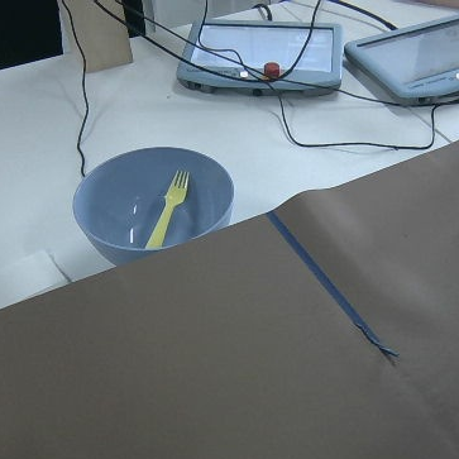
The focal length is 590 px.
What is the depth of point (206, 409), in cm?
53.3
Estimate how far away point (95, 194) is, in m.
0.739
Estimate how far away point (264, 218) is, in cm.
69.4
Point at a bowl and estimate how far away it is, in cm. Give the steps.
Position in the image: (119, 196)
Edge pixels: (79, 225), (225, 171)
Size in pixels = √((225 - 79)² + (225 - 171)²) = 156 px
True size ≈ 19.6 cm
Depth = focal length · true size / size in pixels = 590 · 19.6 / 156 = 74.1 cm
